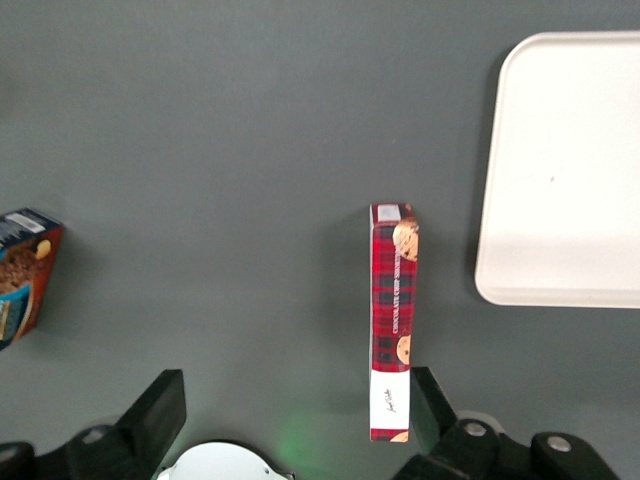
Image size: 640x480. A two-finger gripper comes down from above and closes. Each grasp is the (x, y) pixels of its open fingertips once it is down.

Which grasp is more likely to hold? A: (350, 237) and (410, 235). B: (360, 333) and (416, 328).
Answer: B

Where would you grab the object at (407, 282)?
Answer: [[360, 328], [416, 329]]

